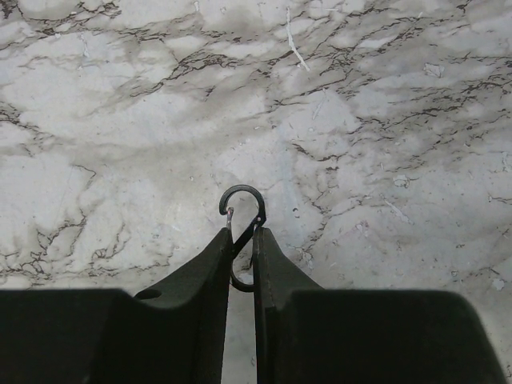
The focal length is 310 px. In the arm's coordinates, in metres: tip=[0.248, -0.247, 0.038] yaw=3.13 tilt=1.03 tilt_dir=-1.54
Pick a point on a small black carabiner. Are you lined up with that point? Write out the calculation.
Small black carabiner: at (260, 219)
Where the gripper would land, going straight down: (247, 236)
Offset right in the image ≈ 0.007 m
Offset up in the image ≈ 0.010 m
Image right, in the arm's axes = (cos(yaw), sin(yaw)) = (cos(3.13), sin(3.13)) = (-1.000, 0.012)
Image up, in the arm's axes = (-sin(yaw), cos(yaw)) = (-0.012, -1.000)
Move = offset right · image right + offset up · image up = 0.007 · (-1.000, 0.012) + 0.010 · (-0.012, -1.000) = (-0.007, -0.010) m
Target = tip + move = (0.248, -0.247) + (-0.007, -0.010) = (0.241, -0.257) m
Distance to move = √((-0.007)² + (-0.010)²) = 0.012 m
Lined up (within 0.02 m)? 0.012 < 0.02, so yes
